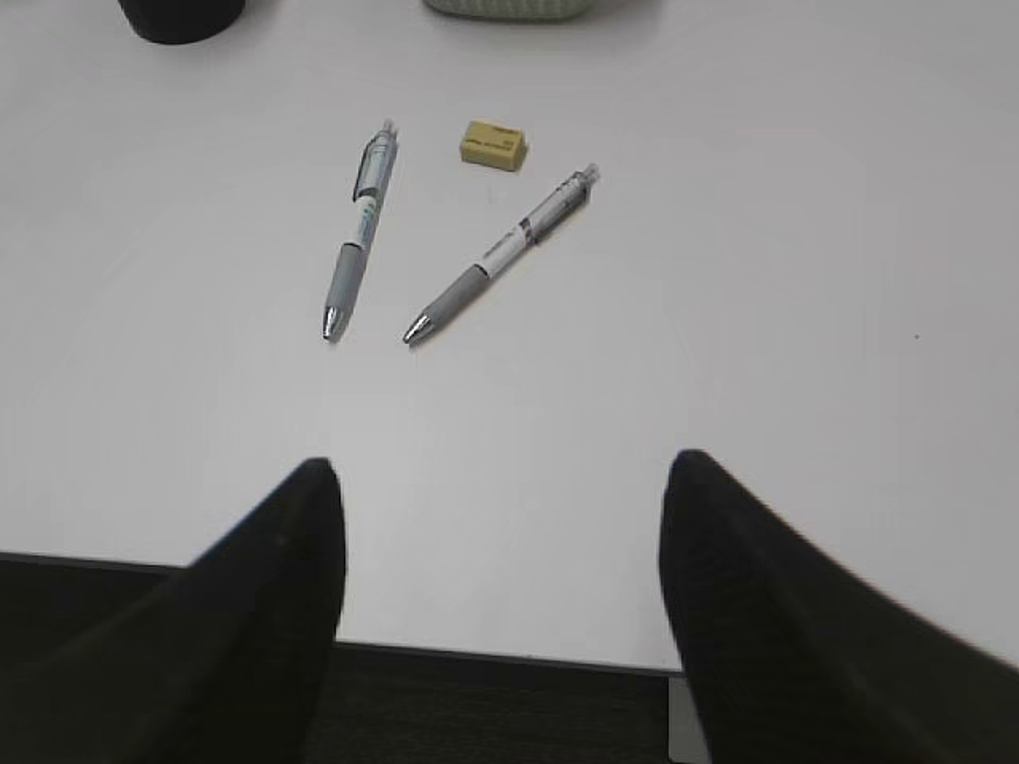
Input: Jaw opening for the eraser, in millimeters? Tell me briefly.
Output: 23 millimetres or so.
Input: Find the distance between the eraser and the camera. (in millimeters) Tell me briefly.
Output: It's about 432 millimetres away.
